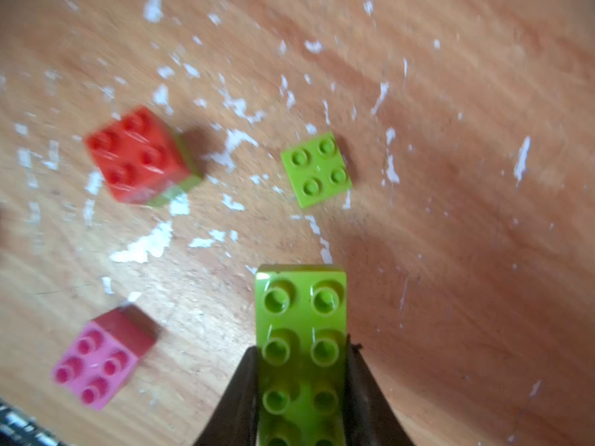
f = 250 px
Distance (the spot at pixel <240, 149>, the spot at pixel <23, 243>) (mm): 134
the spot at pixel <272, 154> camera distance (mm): 156
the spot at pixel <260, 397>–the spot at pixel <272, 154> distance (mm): 118
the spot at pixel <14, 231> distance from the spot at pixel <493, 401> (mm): 308
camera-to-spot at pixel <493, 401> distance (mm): 161
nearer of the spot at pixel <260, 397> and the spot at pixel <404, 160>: spot at pixel <260, 397>
